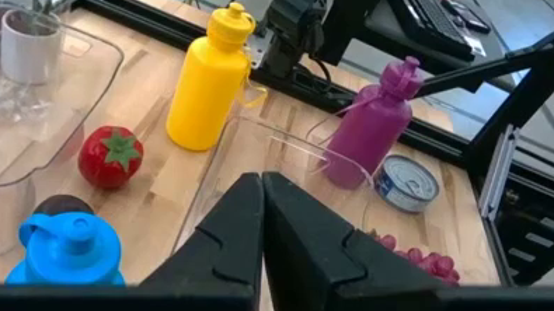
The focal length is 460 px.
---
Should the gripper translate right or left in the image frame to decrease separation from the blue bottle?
left

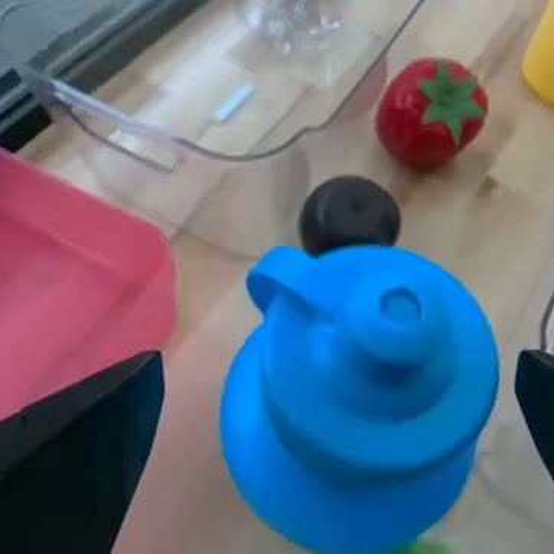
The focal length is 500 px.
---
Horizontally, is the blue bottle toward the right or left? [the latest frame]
right

